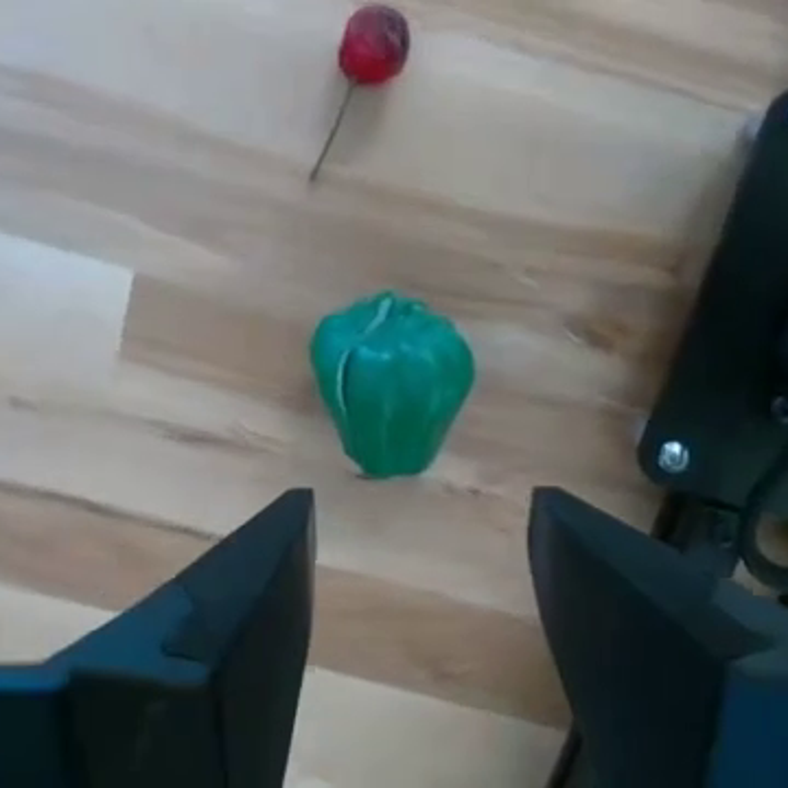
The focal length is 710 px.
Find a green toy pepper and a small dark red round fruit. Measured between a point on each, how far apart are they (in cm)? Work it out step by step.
Green toy pepper: pixel (390, 353), depth ≈ 20.6 cm
Small dark red round fruit: pixel (366, 58), depth ≈ 20.8 cm
Gap across the image ≈ 8.7 cm
Depth gap = 20.8 − 20.6 = 0.2 cm
Straight-line distance = √(gap across the image² + depth gap²) = √(8.7² + 0.2²) = 8.7 cm
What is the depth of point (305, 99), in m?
0.227
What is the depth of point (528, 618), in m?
0.268
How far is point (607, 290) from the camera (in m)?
0.237
